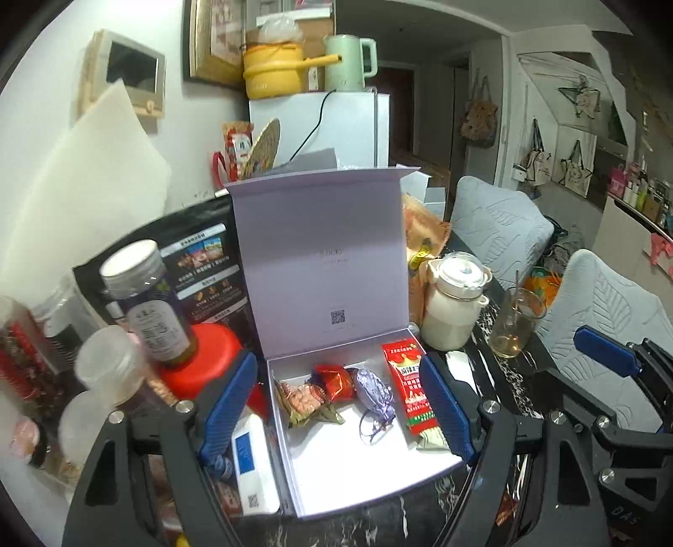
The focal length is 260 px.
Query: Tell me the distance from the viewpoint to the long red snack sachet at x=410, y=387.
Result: It's roughly 0.310 m from the lens.
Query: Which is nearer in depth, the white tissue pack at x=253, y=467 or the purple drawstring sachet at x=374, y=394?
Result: The white tissue pack sits closer.
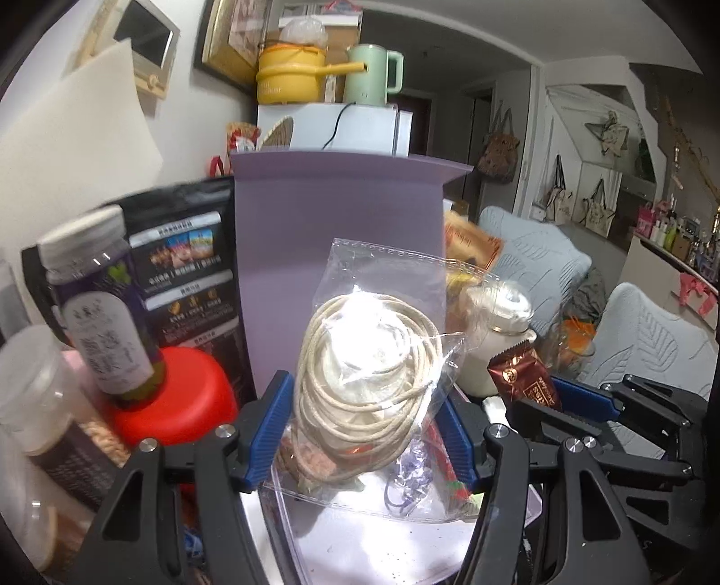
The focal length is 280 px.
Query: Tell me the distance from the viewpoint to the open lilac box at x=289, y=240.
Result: It's roughly 0.243 m from the lens.
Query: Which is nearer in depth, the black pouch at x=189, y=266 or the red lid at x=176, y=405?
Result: The red lid sits closer.
